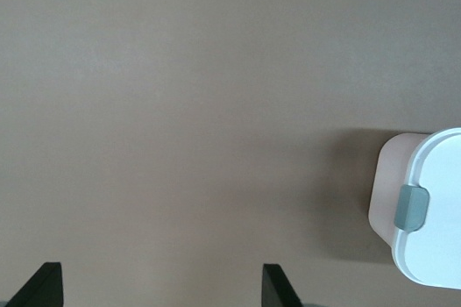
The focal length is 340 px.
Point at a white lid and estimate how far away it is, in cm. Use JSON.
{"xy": [427, 253], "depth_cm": 48.7}
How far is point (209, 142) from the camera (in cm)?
62.7
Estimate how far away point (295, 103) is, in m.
0.609
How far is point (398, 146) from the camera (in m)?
0.541
